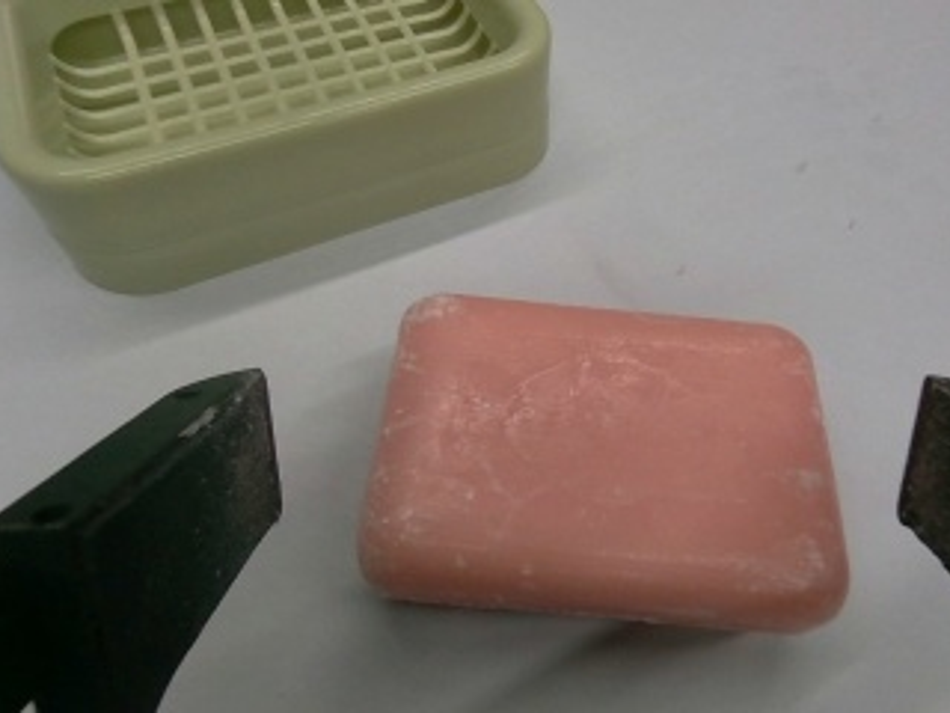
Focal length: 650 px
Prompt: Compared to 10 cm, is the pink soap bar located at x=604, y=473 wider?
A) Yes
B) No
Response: B

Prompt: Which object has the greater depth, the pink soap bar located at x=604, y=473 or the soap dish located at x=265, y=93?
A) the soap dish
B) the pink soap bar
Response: A

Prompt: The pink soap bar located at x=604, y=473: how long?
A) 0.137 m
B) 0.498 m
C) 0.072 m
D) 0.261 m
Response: C

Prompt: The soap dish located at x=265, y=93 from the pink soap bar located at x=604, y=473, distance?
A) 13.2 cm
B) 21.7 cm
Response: A

